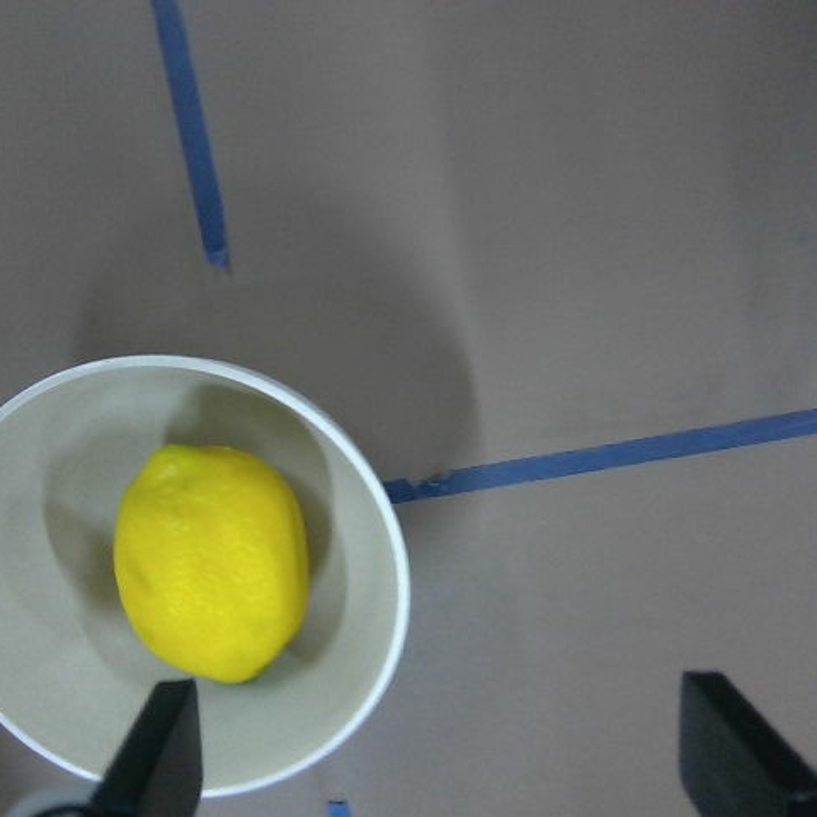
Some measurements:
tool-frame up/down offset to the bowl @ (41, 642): 3.9 cm down
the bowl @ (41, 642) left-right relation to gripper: left
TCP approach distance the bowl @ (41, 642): 11.7 cm
